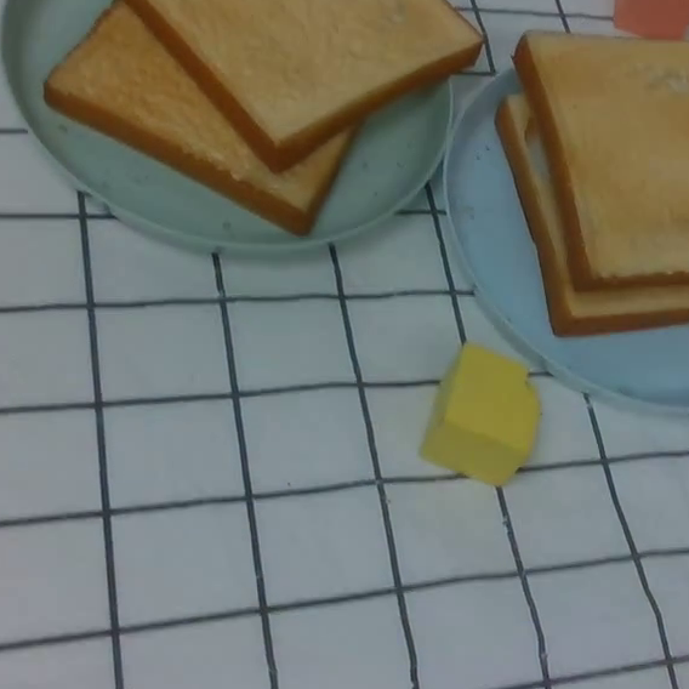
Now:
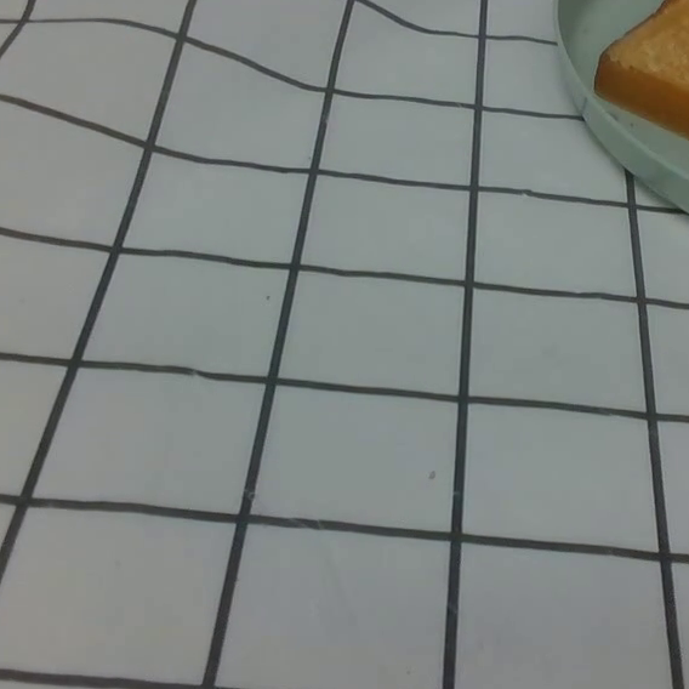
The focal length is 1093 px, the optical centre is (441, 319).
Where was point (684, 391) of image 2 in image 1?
[124, 379]
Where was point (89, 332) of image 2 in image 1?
out of view
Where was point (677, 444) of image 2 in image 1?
[118, 424]
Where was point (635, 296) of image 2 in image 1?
[85, 302]
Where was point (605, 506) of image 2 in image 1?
[64, 481]
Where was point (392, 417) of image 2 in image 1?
out of view
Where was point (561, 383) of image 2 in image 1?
[28, 389]
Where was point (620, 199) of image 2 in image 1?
[72, 211]
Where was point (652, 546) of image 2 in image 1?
[97, 506]
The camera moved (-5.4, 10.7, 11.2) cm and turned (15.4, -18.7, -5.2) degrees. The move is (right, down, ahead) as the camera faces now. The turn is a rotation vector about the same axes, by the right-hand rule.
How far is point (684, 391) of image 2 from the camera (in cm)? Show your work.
Match in image 1: (124, 379)
Lens distortion: small
Without the rotation = (124, 379) rotated by (-15.4, 18.7, 5.2) degrees = (467, 665)
Parallax in y = 665 - 391 = 274 px
Pixels from centre = 665 - 319 = 346 px
Depth = (focal length · move down - pixels from centre · move ahead) / parallax = (1093 · 10.7 - 346 · 11.2) / 274 = (11695.1 - 3875.2) / 274 = 7819.9 / 274 = 28.5 cm
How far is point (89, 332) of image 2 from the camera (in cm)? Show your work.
Match in image 1: out of view, so can't triangulate
Depth by eye ≈ 27.7 cm
